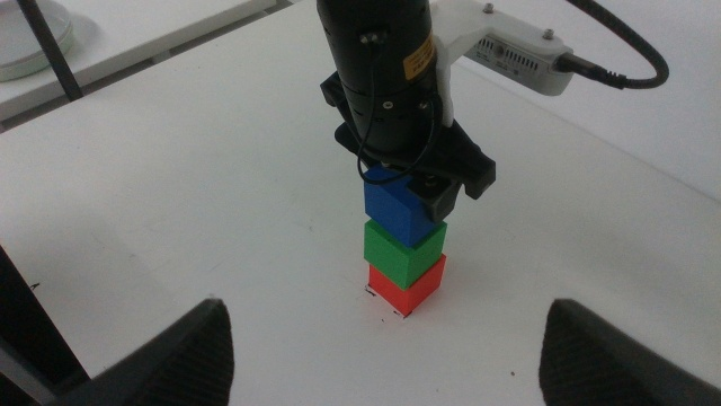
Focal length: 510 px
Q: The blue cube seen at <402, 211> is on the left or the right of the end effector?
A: right
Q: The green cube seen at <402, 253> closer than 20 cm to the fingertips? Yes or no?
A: no
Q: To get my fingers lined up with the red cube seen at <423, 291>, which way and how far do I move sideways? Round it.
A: right: 5 cm
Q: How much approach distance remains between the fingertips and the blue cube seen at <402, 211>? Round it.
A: 24 cm
